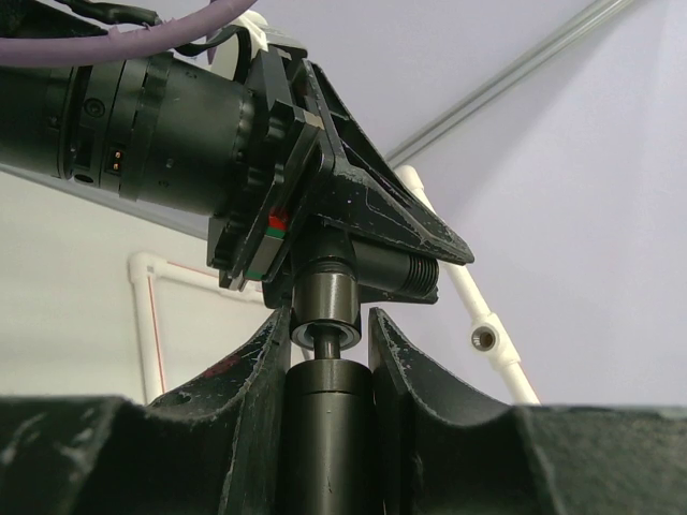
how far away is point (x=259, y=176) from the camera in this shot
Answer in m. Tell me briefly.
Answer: It's roughly 0.147 meters from the lens.
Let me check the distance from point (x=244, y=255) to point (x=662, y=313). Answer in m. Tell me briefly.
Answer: Approximately 0.669 meters.
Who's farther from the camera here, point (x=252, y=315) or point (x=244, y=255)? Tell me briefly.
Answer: That's point (x=252, y=315).
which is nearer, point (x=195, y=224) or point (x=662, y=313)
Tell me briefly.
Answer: It's point (x=662, y=313).
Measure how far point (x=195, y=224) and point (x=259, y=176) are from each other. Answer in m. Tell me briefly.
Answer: About 0.716 meters, straight-line.
